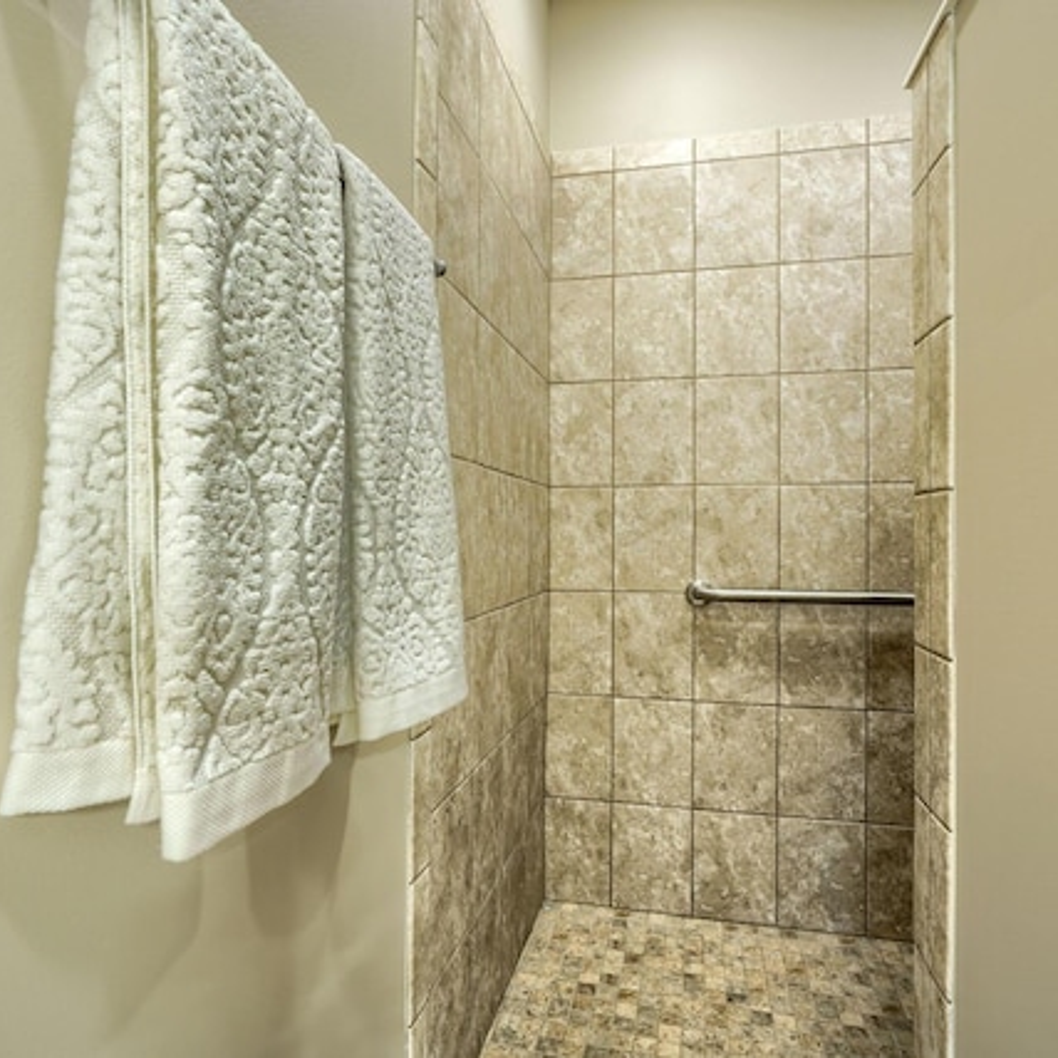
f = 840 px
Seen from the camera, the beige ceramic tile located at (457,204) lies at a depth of 4.7 ft.
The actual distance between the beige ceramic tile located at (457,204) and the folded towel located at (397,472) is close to 2.3 ft.
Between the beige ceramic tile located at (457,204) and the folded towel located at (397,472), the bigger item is the folded towel.
